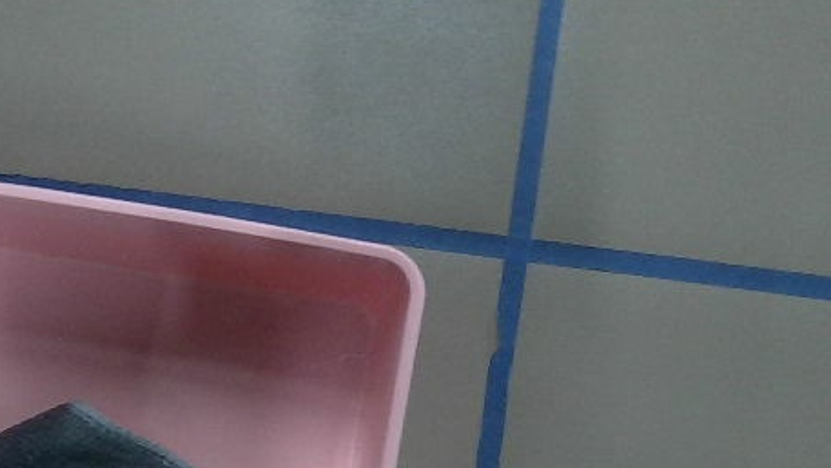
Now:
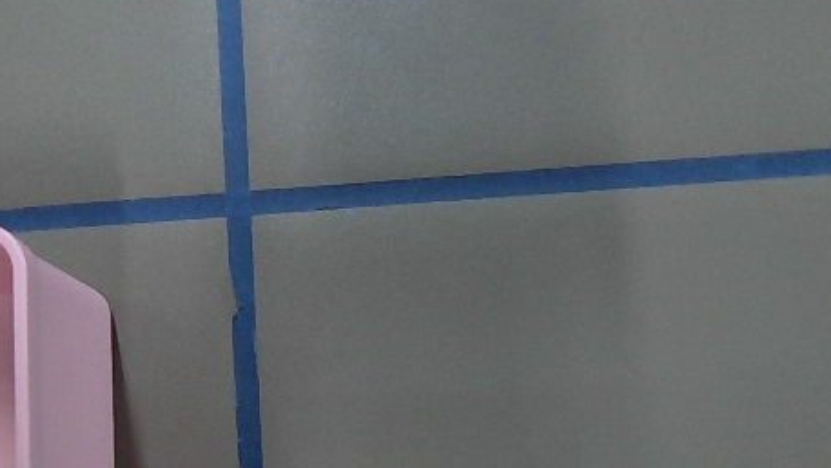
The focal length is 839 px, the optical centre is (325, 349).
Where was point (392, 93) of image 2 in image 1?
[682, 174]
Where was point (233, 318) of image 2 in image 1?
[494, 355]
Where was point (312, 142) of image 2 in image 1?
[599, 205]
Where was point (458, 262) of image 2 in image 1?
[714, 343]
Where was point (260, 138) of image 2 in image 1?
[550, 192]
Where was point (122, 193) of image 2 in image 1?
[409, 218]
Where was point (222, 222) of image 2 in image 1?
[499, 263]
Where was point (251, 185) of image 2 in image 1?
[532, 233]
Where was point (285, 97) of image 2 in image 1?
[581, 158]
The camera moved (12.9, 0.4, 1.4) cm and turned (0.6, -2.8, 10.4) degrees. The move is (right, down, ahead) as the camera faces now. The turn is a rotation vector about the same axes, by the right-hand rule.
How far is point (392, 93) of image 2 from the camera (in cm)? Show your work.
In image 1: (682, 174)
Lens distortion: small
Corrected for the turn = (682, 174) rotated by (-0.6, 2.8, -10.4) degrees = (693, 113)
Parallax in x = 693 - 392 = 301 px
Pixels from centre = 693 - 325 = 368 px
Depth = (focal length × move right - pixels from centre × move ahead) / parallax = (839 × 12.9 - 368 × 1.4) / 301 = (10823.1 - 515.2) / 301 = 10307.9 / 301 = 34.2 cm
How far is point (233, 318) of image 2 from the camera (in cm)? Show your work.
In image 1: (494, 355)
Lens distortion: small
Corrected for the turn = (494, 355) rotated by (-0.6, 2.8, -10.4) degrees = (536, 329)
Parallax in x = 536 - 233 = 303 px
Pixels from centre = 536 - 325 = 211 px
Depth = (focal length × move right - pixels from centre × move ahead) / parallax = (839 × 12.9 - 211 × 1.4) / 303 = (10823.1 - 295.4) / 303 = 10527.7 / 303 = 34.7 cm
